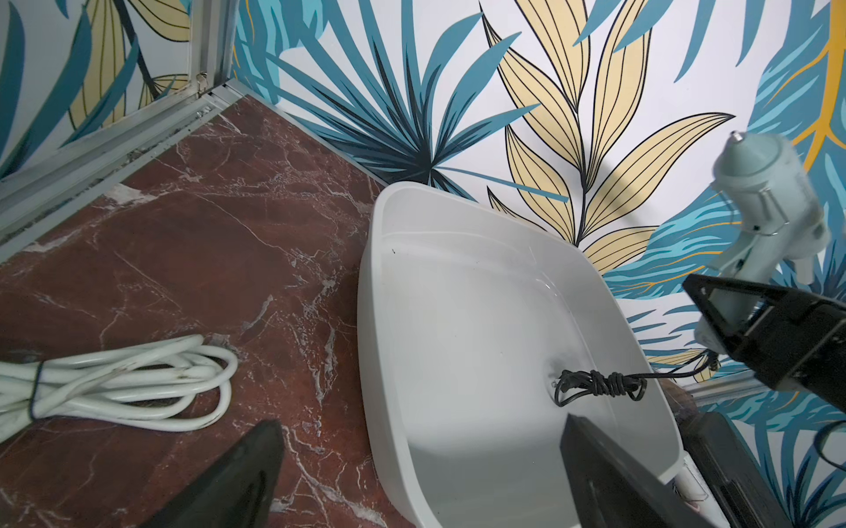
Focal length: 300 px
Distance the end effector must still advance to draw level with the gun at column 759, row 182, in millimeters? 181 mm
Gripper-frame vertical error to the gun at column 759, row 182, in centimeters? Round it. Up: 3 cm
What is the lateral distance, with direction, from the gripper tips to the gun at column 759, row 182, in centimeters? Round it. Right: 28 cm
